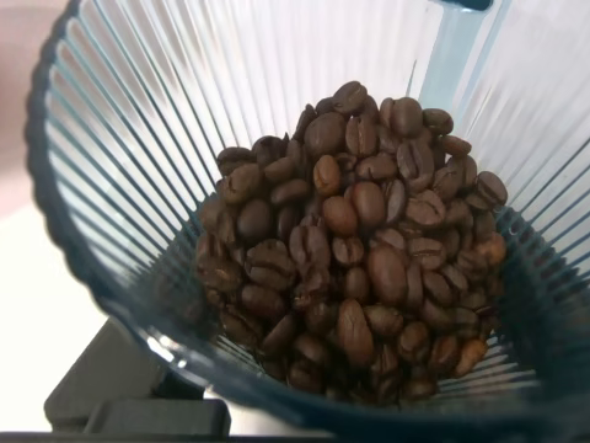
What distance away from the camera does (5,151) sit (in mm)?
186

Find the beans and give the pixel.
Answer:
(355,246)

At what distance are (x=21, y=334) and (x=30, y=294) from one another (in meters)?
0.014

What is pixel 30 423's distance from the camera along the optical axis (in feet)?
0.419

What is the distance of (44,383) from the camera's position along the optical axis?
133 mm

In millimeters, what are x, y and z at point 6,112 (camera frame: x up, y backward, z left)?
(52, -198, 137)

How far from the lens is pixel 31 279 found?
153mm

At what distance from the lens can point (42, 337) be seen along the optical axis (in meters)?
0.141

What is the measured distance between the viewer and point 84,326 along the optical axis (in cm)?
14.3

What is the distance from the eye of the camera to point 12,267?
0.156 metres

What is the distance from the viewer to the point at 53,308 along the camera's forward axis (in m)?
0.147

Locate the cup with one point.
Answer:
(547, 147)

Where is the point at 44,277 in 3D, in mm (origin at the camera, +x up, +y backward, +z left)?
(-21, -153, 92)
